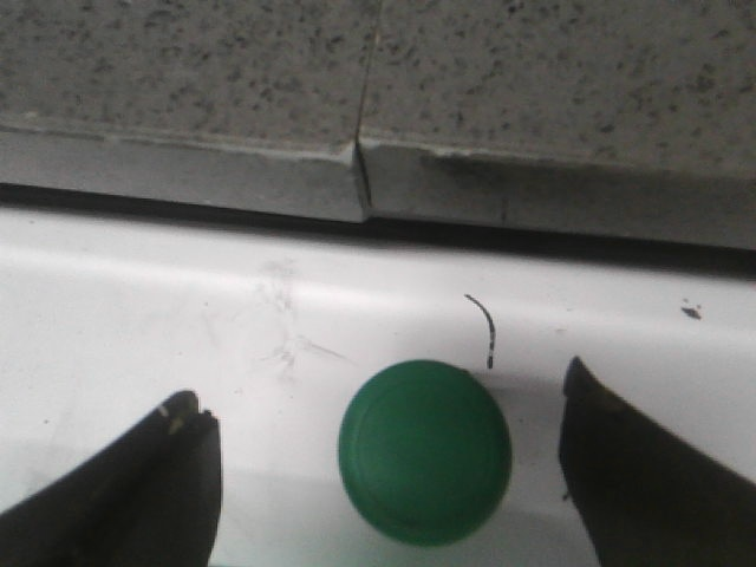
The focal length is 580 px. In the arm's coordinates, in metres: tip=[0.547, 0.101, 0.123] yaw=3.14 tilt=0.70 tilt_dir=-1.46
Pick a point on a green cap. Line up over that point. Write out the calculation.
Green cap: pixel (427, 451)
Where the gripper would land: (395, 434)
Offset right in the picture ≈ 0.007 m
Offset up in the picture ≈ -0.004 m
Picture right, in the arm's axes = (cos(yaw), sin(yaw)) = (cos(3.14), sin(3.14)) = (-1.000, 0.002)
Picture up, in the arm's axes = (-sin(yaw), cos(yaw)) = (-0.002, -1.000)
Move = offset right · picture right + offset up · picture up = 0.007 · (-1.000, 0.002) + (-0.004) · (-0.002, -1.000) = (-0.007, 0.004) m
Target = tip + move = (0.547, 0.101) + (-0.007, 0.004) = (0.540, 0.105) m
Distance to move = √((-0.007)² + 0.004²) = 0.008 m
Lined up before the move (within 0.02 m)? 0.008 < 0.02, so yes
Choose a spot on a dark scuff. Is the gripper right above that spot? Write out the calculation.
Dark scuff: pixel (491, 330)
Where the gripper would land: (395, 434)
Offset right in the picture ≈ 0.031 m
Offset up in the picture ≈ 0.041 m
Picture right, in the arm's axes = (cos(yaw), sin(yaw)) = (cos(3.14), sin(3.14)) = (-1.000, 0.002)
Picture up, in the arm's axes = (-sin(yaw), cos(yaw)) = (-0.002, -1.000)
Move = offset right · picture right + offset up · picture up = 0.031 · (-1.000, 0.002) + 0.041 · (-0.002, -1.000) = (-0.031, -0.041) m
Target = tip + move = (0.547, 0.101) + (-0.031, -0.041) = (0.516, 0.060) m
Distance to move = √((-0.031)² + (-0.041)²) = 0.051 m
Lined up (within 0.02 m)? 0.051 ≥ 0.02, so no
